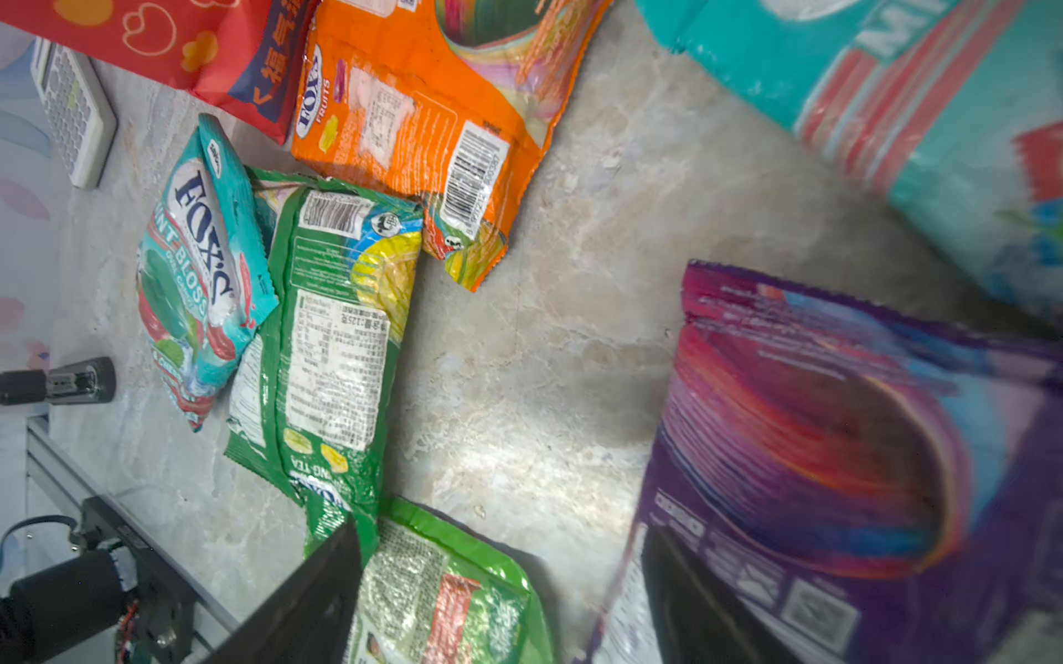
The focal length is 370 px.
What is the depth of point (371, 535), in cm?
17.4
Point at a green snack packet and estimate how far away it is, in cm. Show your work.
Location: (311, 388)
Edges: (297, 502), (338, 181)
Apparent size = sqrt((338 - 297)^2 + (502 - 181)^2) = 324 px
Actual size: about 15.4 cm
Distance = focal length * actual size / apparent size = 370 * 15.4 / 324 = 17.6 cm
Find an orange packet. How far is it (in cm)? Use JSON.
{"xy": [437, 88], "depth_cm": 13.5}
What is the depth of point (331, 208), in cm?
16.0
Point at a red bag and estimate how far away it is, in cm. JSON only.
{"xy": [223, 49], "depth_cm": 16.7}
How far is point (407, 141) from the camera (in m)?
0.147
